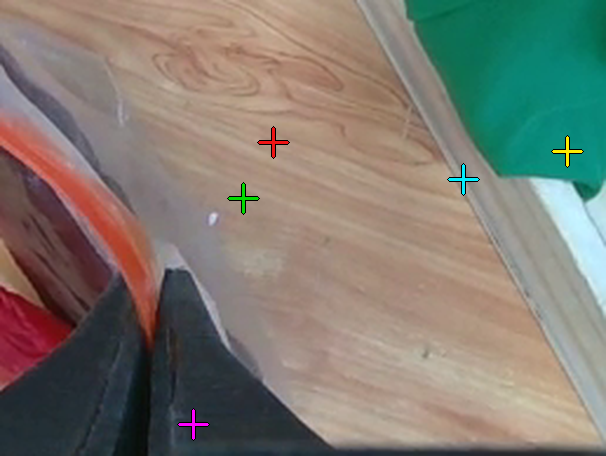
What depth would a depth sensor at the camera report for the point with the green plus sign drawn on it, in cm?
38.2 cm
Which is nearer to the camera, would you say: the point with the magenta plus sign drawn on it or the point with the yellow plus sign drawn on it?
The point with the magenta plus sign drawn on it
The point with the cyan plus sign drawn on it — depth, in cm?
41.1 cm
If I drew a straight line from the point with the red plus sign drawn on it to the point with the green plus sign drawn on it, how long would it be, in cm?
2.7 cm
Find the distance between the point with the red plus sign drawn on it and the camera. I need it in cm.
38.6 cm
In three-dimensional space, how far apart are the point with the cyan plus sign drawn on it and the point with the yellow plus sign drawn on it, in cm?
5.8 cm
